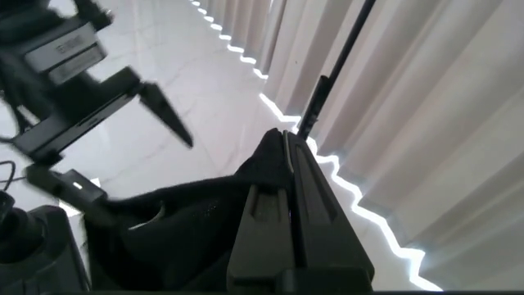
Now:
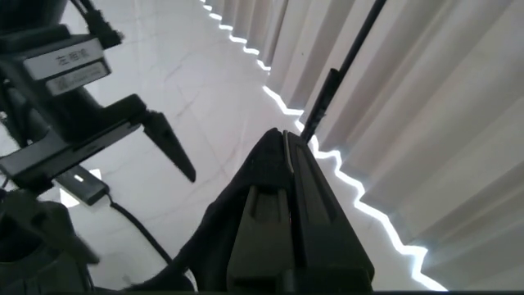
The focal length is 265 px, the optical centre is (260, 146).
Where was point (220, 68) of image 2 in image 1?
[218, 76]
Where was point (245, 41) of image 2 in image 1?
[242, 50]
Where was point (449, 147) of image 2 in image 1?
[441, 150]
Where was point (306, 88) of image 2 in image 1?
[302, 94]
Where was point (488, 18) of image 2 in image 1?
[472, 24]
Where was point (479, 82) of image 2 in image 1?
[467, 85]
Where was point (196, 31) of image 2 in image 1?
[194, 41]
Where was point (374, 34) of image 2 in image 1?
[366, 41]
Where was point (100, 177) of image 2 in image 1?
[99, 185]
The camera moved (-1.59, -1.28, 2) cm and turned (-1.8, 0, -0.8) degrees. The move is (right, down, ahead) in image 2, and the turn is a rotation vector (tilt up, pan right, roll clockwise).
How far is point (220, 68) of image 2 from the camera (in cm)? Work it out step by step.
In image 1: (218, 76)
Lens distortion: small
Without the rotation = (218, 76) rotated by (1.8, 0, 0.8) degrees = (219, 66)
Parallax in y = 66 - 68 = -2 px, too small to triangulate
Estimated depth ≈ 185.1 cm
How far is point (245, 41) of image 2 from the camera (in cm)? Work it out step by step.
In image 1: (242, 50)
Lens distortion: small
Without the rotation = (242, 50) rotated by (1.8, 0, 0.8) degrees = (243, 40)
Parallax in x = 243 - 245 = -2 px, too small to triangulate
Estimated depth ≈ 207.9 cm
